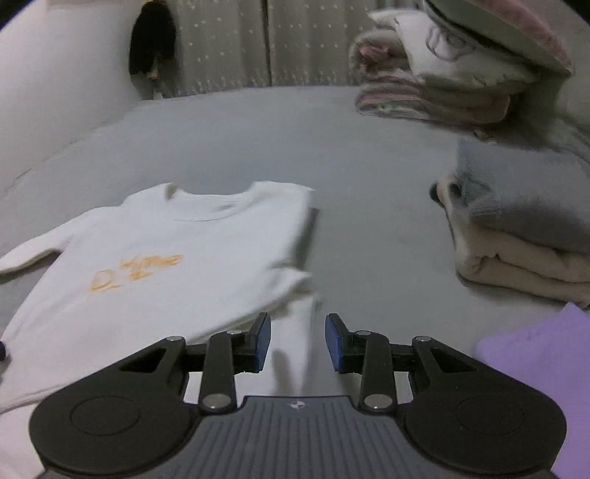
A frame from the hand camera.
(1) Where along the depth axis is the spot at pixel [481, 64], counting from the camera? Answer in a sentence.
Solution: The depth is 17.8 inches.
(2) How far does the camera sit from the spot at pixel [518, 243]? Tell me briefly.
Solution: Somewhere near 7.7 inches.
(3) How far off is the spot at pixel [518, 243] from the spot at pixel [86, 152]? Answer in a sentence.
Solution: It comes to 49.9 inches.
(4) In three-dimensional space, how far apart are the spot at pixel [184, 132] and the spot at pixel [117, 324]? Answer in a sentence.
Solution: I'd say 26.0 inches.
(5) between the spot at pixel [117, 324] and the spot at pixel [443, 48] which is further from camera
Answer in a sentence.
Solution: The more distant is the spot at pixel [443, 48].
(6) What's the camera depth reading for the spot at pixel [251, 312]? Tell me briefly.
Solution: Estimated at 8.5 inches.
(7) What's the range from the camera to the spot at pixel [86, 152]? Answer in a sentence.
Solution: It's about 31.3 inches away.
